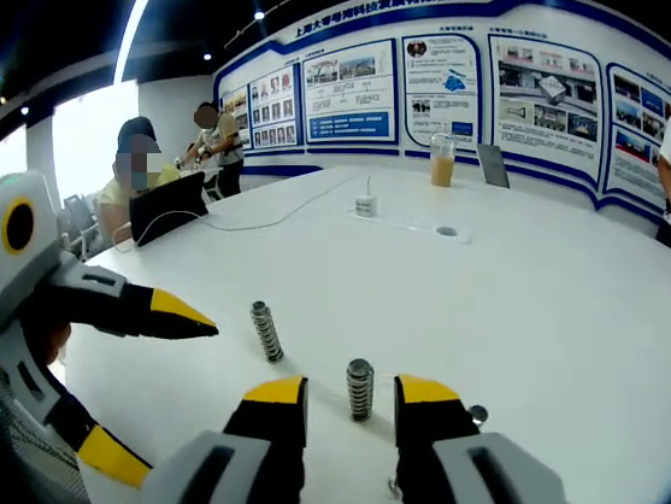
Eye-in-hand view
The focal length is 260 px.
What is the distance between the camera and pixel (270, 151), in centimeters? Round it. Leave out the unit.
334
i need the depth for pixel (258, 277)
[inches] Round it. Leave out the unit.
13
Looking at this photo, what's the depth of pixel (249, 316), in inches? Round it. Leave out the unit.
10
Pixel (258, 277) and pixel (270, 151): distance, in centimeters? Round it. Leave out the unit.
345
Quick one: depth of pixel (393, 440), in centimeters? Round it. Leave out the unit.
13
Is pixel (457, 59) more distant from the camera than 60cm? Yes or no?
Yes.
